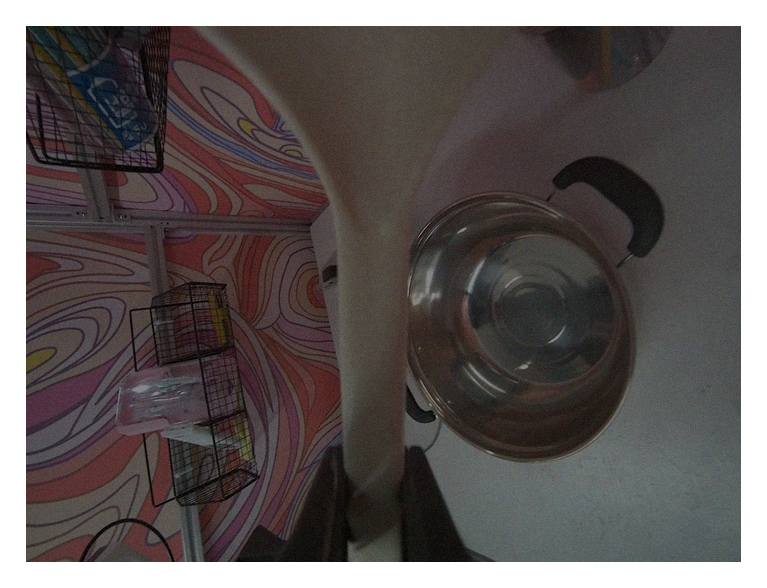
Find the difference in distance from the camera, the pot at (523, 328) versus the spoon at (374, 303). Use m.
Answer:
About 0.343m
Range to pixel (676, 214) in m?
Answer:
About 0.287m
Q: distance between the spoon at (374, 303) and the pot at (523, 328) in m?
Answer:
About 0.396m
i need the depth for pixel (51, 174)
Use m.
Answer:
About 0.497m
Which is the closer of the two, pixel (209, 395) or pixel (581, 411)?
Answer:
Pixel (581, 411)
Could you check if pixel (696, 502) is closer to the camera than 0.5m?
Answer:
Yes
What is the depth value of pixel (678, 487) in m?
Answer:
About 0.307m
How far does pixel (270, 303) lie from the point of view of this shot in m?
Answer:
About 0.796m
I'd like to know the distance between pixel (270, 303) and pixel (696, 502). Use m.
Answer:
About 0.803m
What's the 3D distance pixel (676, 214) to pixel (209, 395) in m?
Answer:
About 0.694m
